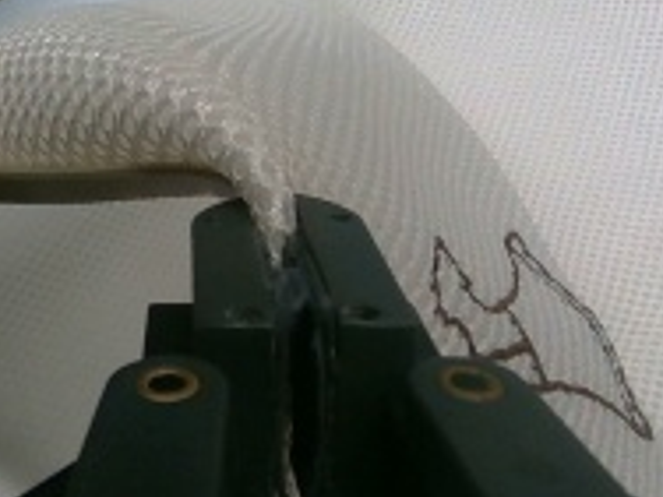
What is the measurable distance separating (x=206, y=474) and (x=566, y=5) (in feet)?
1.039

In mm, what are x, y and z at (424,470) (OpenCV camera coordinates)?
(8, 20, 71)

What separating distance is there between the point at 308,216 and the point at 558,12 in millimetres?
259

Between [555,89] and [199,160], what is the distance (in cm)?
22.9

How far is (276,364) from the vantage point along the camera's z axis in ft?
0.270

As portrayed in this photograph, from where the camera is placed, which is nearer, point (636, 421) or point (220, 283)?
point (220, 283)

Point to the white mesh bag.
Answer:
[587, 149]

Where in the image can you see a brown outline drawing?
(527, 326)

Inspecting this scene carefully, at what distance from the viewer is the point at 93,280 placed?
23.5 cm

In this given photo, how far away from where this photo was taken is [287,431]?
0.086m

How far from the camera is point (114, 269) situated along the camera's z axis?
0.236 metres

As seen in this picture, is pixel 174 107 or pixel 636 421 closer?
pixel 174 107

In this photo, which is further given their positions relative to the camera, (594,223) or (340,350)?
(594,223)

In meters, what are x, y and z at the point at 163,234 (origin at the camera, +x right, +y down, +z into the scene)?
(-0.053, -0.004, 0.238)

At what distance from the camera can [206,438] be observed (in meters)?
0.065

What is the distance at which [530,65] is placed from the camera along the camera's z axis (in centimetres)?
32.2

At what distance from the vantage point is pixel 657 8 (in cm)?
33.1

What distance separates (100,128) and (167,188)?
0.66 inches

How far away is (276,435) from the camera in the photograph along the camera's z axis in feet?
0.266
